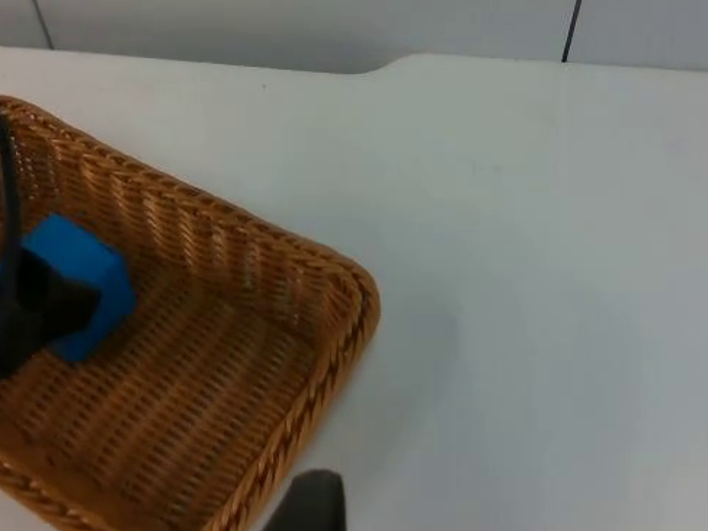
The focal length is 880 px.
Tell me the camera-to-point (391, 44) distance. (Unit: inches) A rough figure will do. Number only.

27

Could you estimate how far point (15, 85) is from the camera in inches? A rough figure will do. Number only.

26

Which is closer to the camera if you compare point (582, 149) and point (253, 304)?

point (253, 304)

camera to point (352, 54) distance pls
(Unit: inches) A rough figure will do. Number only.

28

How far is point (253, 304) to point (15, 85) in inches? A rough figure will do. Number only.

11

